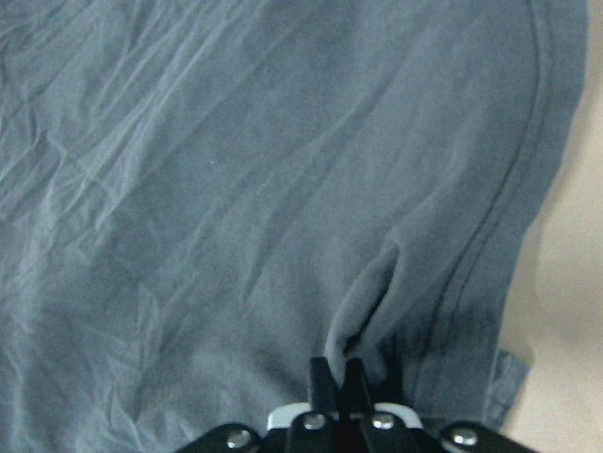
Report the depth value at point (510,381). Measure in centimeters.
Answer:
21.8 cm.
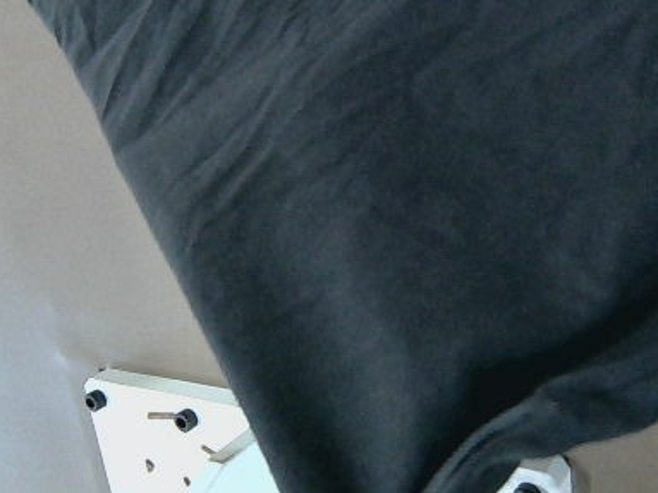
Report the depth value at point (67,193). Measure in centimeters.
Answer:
37.7 cm.
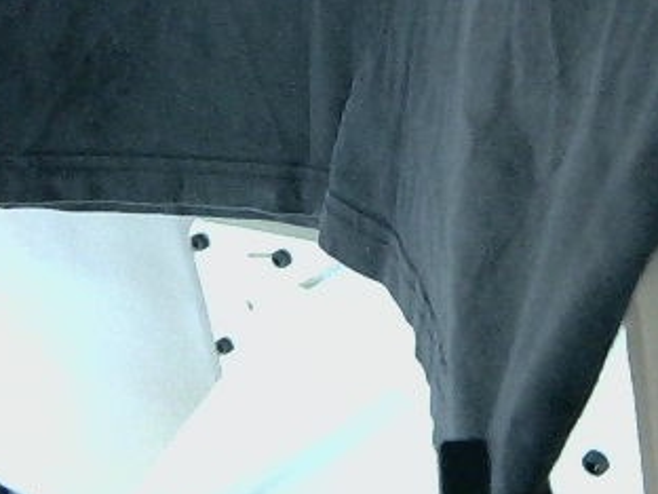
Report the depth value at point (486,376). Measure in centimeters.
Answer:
20.2 cm.
